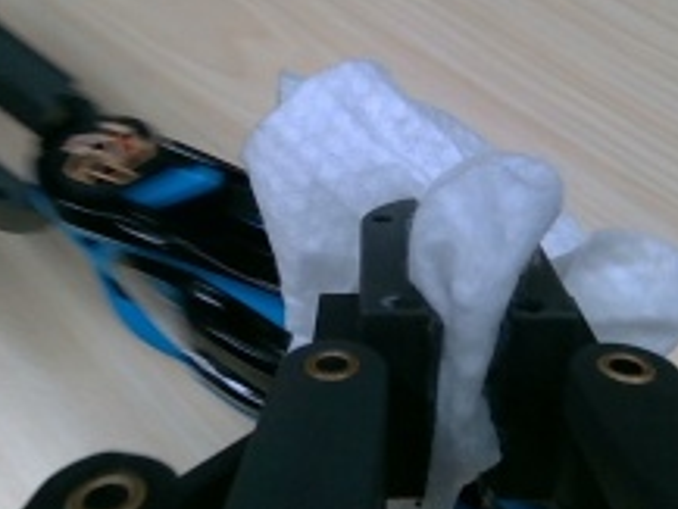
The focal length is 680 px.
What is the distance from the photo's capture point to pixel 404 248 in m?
0.090

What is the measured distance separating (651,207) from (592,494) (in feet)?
0.529

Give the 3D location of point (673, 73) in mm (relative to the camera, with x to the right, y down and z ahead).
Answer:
(121, -66, 236)

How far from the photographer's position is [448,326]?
81 millimetres

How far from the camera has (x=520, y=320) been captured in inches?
3.03

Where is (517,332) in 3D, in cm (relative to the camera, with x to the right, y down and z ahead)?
(2.0, 0.9, 7.7)

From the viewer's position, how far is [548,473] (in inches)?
3.11

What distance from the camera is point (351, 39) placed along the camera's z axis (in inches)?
10.06

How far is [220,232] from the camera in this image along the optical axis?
13.5cm

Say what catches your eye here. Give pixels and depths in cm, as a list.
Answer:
- white wipe (445,207): 8.5 cm

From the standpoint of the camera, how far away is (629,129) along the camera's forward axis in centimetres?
22.3

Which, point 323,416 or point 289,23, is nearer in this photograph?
point 323,416

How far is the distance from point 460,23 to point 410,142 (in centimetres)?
16.6

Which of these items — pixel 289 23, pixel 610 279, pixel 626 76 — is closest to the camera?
pixel 610 279

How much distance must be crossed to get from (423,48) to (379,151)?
0.157 metres

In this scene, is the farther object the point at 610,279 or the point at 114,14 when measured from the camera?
the point at 114,14

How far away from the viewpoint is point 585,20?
10.02 inches
